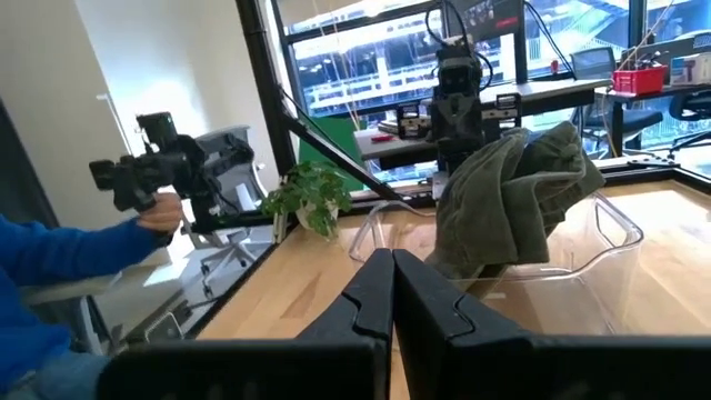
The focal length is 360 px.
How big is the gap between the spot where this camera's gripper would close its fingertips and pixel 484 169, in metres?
0.217

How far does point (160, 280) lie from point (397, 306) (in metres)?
3.302

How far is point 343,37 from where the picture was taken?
3537 millimetres

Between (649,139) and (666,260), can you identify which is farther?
(649,139)

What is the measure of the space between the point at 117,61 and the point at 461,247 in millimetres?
2965

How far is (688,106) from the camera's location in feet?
9.801

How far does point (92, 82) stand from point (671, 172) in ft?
9.929

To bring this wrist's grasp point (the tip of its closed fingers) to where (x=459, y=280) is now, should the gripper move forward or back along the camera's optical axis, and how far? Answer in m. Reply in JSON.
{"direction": "forward", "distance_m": 0.198}

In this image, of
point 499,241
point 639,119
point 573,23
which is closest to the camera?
point 499,241

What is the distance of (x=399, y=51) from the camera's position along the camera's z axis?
3482 mm

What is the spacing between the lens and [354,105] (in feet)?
12.229

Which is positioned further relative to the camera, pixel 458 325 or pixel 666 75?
pixel 666 75

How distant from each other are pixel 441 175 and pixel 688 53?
229.6 centimetres

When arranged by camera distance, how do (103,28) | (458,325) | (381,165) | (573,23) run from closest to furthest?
(458,325), (381,165), (103,28), (573,23)

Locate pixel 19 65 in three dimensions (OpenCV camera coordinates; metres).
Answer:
(-2.235, -0.896, 2.345)

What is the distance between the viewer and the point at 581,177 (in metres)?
0.290

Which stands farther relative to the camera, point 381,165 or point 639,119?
point 639,119

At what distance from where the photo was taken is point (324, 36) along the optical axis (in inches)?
140.41

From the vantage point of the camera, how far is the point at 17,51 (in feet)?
7.620

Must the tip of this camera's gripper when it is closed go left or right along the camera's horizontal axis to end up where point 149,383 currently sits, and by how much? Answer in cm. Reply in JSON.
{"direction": "left", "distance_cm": 3.1}

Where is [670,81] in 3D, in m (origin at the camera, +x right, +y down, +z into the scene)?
(1.826, -0.707, 2.103)

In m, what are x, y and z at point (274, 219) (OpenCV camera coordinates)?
(-0.170, 0.035, 0.722)

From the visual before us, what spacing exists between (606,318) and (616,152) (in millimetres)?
2772

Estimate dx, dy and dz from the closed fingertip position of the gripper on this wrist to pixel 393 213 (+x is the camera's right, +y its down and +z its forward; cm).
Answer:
(5.8, 0.6, 63.1)

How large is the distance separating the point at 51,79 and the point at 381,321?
321.0cm

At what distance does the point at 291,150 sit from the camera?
767 mm

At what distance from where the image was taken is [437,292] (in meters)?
0.076
